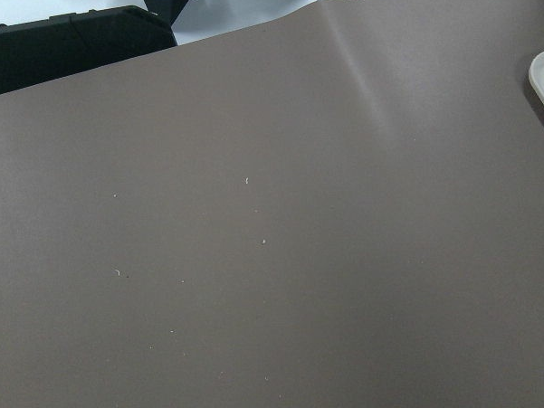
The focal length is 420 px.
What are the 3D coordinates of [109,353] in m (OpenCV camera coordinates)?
(-0.159, 0.146, 0.410)

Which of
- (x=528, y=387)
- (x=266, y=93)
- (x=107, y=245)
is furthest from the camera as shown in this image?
(x=266, y=93)

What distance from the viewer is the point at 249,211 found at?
0.450 metres

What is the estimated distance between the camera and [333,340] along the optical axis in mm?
402

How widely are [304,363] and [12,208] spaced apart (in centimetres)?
35.9

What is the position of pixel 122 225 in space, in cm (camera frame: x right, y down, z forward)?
(-16.1, 2.3, 45.3)

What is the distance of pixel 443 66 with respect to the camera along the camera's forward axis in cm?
49.6

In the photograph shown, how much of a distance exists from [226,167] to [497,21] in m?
0.375

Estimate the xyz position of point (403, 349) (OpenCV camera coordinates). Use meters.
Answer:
(0.124, 0.138, 0.397)

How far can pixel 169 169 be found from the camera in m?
0.472

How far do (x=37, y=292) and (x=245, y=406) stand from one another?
24.3 centimetres

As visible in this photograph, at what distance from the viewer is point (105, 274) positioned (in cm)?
43.6

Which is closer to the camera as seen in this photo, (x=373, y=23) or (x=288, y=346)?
(x=288, y=346)

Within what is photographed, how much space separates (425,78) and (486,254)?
21.3 cm

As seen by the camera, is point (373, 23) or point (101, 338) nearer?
point (101, 338)

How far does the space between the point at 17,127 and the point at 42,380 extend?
0.292m

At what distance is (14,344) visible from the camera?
0.418m

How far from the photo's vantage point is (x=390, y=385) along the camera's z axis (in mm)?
387

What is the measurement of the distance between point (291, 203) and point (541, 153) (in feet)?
0.901

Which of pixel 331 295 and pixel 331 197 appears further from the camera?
pixel 331 197

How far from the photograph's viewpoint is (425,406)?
1.243ft

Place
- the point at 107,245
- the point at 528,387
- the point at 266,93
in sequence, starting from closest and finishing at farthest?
the point at 528,387, the point at 107,245, the point at 266,93

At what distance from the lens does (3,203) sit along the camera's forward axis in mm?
470
